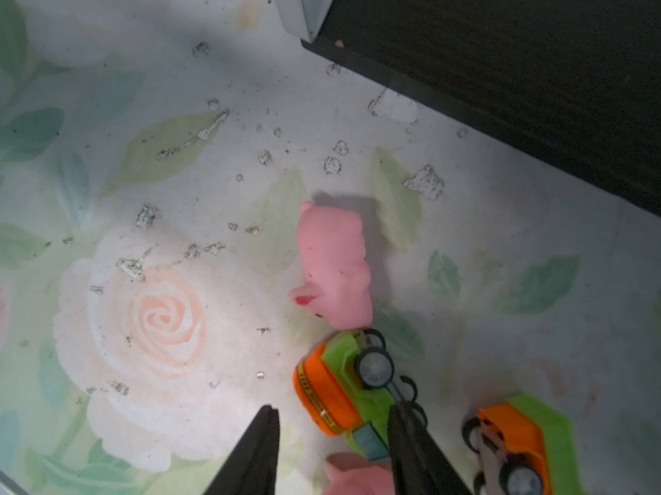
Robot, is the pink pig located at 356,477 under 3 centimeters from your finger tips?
Nope.
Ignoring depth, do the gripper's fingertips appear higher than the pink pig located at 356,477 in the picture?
Yep.
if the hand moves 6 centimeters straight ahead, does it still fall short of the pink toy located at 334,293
Nope.
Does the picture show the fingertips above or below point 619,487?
Above.
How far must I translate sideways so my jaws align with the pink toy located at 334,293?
Right by 0.3 centimeters.
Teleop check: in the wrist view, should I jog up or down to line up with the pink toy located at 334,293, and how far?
Up by 2.6 centimeters.
